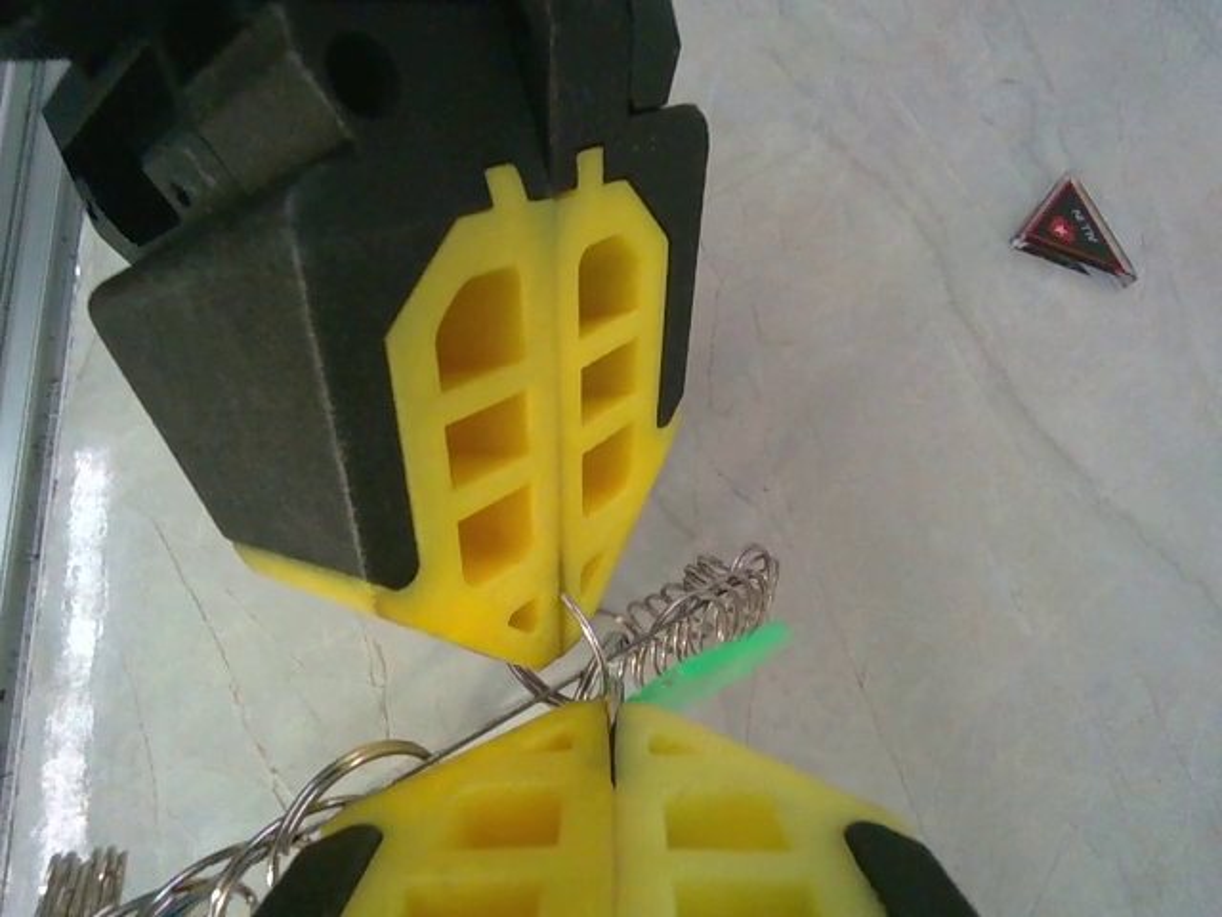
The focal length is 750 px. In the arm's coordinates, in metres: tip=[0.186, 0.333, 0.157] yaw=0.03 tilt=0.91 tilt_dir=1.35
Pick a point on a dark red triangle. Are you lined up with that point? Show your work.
Dark red triangle: pixel (1074, 230)
Spot straight below the gripper: (467, 771)
Offset right in the picture ≈ 0.286 m
Offset up in the picture ≈ 0.251 m
Picture right, in the arm's axes = (cos(yaw), sin(yaw)) = (cos(0.03), sin(0.03)) = (1.000, 0.030)
Picture up, in the arm's axes = (-sin(yaw), cos(yaw)) = (-0.030, 1.000)
Move = offset right × picture right + offset up × picture up = 0.286 × (1.000, 0.030) + 0.251 × (-0.030, 1.000) = (0.278, 0.260) m
Target = tip + move = (0.186, 0.333) + (0.278, 0.260) = (0.464, 0.593) m
Length of the move = √(0.278² + 0.260²) = 0.381 m
Lined up (within 0.02 m)? 0.381 ≥ 0.02, so no
